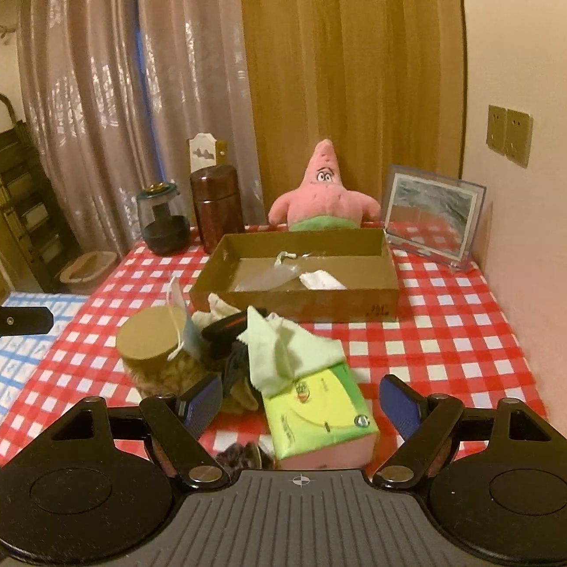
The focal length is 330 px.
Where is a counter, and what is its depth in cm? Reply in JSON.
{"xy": [454, 349], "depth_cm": 44.9}
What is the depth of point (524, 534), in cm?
3.6
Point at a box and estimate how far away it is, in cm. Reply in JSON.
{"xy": [302, 300], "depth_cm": 50.1}
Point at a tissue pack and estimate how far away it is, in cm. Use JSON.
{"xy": [319, 419], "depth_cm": 29.0}
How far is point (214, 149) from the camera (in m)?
1.142
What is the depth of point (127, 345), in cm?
32.3
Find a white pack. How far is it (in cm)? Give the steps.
Position in the image: (323, 279)
Edge pixels: (299, 280), (338, 280)
Size in pixels = 338 - 299 = 39 px
Physical size: about 6.8 cm
Distance from the camera = focal length * physical size / size in pixels = 330 * 6.8 / 39 = 57.5 cm
